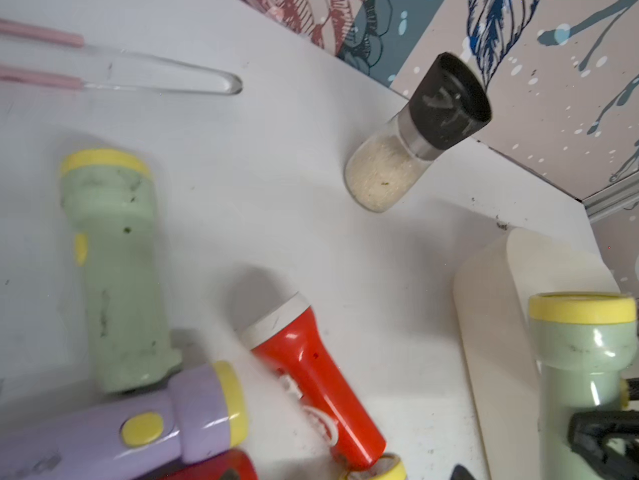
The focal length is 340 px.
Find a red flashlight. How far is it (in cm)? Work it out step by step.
Location: (283, 341)
Endpoints: (268, 314), (381, 454)
Apparent size = √((381 - 268)² + (454 - 314)²) = 180 px
True size ≈ 11.5 cm
Distance from the camera = focal length · true size / apparent size = 340 · 11.5 / 180 = 21.7 cm
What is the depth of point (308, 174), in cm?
31.7
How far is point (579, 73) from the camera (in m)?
0.495
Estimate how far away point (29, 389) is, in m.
0.168
